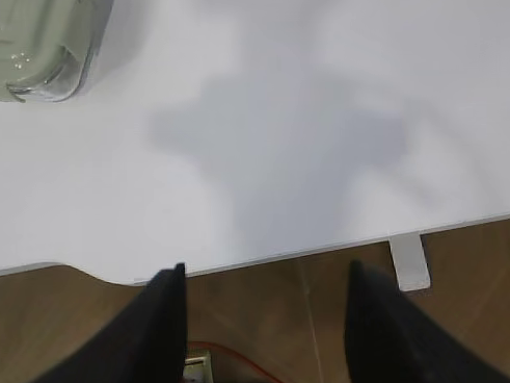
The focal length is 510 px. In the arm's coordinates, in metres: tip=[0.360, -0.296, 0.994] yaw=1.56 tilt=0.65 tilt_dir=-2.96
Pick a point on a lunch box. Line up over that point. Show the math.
Lunch box: at (12, 27)
Spot straight below the gripper: (321, 303)
Offset right in the image ~ -0.170 m
Offset up in the image ~ 0.164 m
Image right, in the arm's axes = (cos(yaw), sin(yaw)) = (cos(1.56), sin(1.56)) = (0.011, 1.000)
Image up, in the arm's axes = (-sin(yaw), cos(yaw)) = (-1.000, 0.011)
Move = offset right * image right + offset up * image up = -0.170 * (0.011, 1.000) + 0.164 * (-1.000, 0.011) = (-0.166, -0.168) m
New position = tip + move = (0.360, -0.296) + (-0.166, -0.168) = (0.194, -0.464) m
Distance to move = sqrt((-0.166)**2 + (-0.168)**2) = 0.236 m
Lined up before moving (within 0.02 m)? 0.236 >= 0.02, so no
